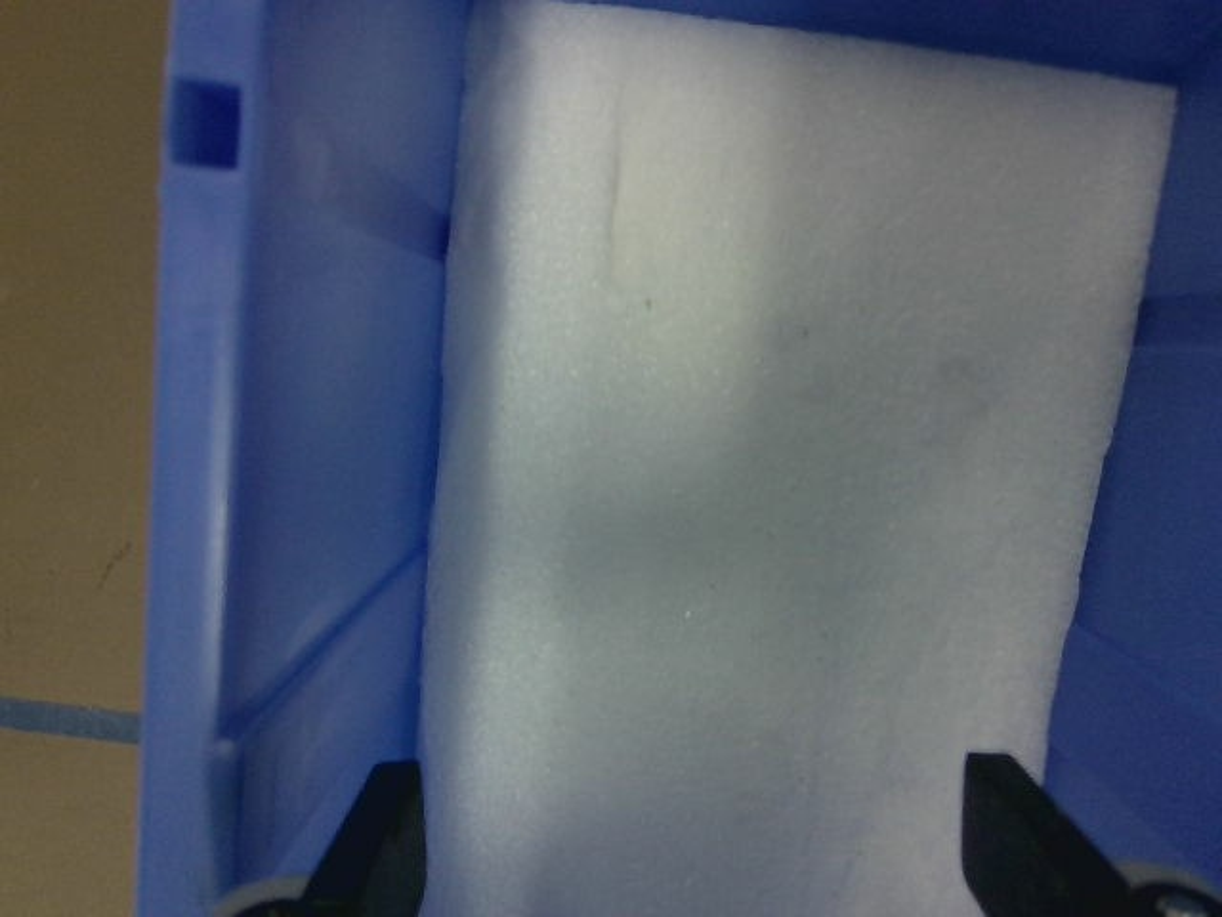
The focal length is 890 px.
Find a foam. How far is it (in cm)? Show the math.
Pixel: (795, 291)
Edges: (441, 453), (1087, 519)
Size in pixels = √((1087 - 441)² + (519 - 453)²) = 649 px
Physical size ≈ 16.8 cm
Depth = focal length · physical size / size in pixels = 890 · 16.8 / 649 = 23.0 cm
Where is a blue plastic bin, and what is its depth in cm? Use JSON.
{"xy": [312, 109], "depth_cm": 13.5}
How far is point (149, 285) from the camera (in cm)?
25.0
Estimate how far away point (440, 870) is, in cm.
23.6
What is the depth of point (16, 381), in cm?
25.2
